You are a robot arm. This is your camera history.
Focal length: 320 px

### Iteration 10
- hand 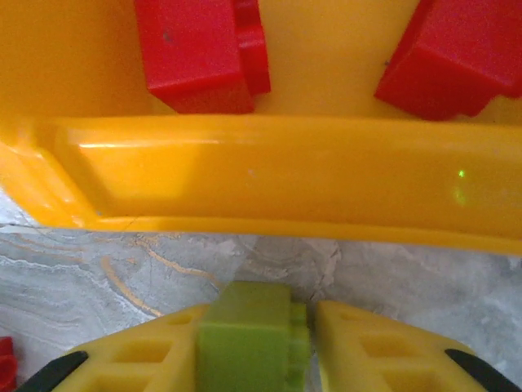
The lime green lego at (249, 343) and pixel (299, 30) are 83 millimeters apart.

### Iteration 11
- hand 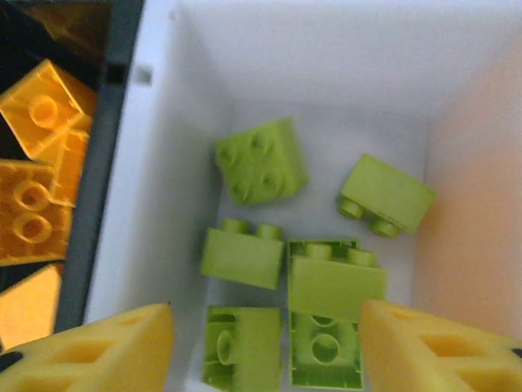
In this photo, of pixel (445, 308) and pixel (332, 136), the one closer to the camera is pixel (445, 308).
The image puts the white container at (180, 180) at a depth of 122 millimeters.
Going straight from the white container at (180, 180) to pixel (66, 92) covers 76 millimeters.
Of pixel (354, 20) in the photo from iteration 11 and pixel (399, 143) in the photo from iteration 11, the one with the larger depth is pixel (399, 143) in the photo from iteration 11.

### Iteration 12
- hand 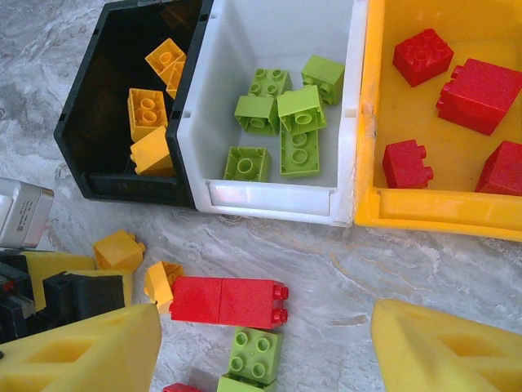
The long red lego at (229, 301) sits 223 millimeters from the camera.
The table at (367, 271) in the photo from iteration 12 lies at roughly 232 millimeters from the camera.

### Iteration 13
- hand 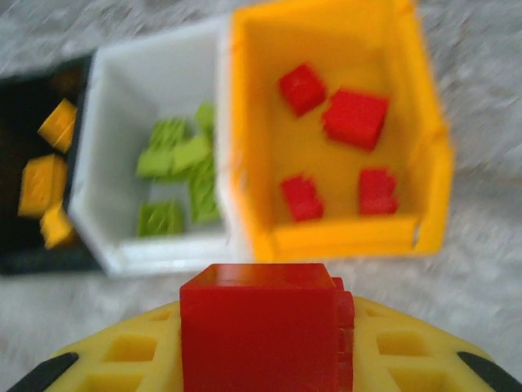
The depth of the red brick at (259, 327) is 64 millimeters.
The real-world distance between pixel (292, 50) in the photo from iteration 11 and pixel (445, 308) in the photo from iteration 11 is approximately 106 millimeters.
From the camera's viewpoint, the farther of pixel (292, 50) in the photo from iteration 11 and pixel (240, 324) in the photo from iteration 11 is pixel (240, 324) in the photo from iteration 11.
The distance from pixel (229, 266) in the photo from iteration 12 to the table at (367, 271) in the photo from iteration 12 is 109 millimeters.
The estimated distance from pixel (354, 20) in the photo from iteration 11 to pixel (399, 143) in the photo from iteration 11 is 80 millimeters.
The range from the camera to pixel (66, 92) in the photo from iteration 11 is 145 millimeters.
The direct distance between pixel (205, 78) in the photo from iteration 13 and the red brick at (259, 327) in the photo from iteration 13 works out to 265 millimeters.
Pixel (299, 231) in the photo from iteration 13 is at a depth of 206 millimeters.
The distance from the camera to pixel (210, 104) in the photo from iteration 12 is 252 millimeters.
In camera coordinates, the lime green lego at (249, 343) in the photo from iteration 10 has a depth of 66 millimeters.
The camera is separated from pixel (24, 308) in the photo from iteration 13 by 306 millimeters.
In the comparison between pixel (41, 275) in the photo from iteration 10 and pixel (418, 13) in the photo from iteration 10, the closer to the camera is pixel (418, 13) in the photo from iteration 10.
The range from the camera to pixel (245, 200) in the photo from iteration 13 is 193 millimeters.
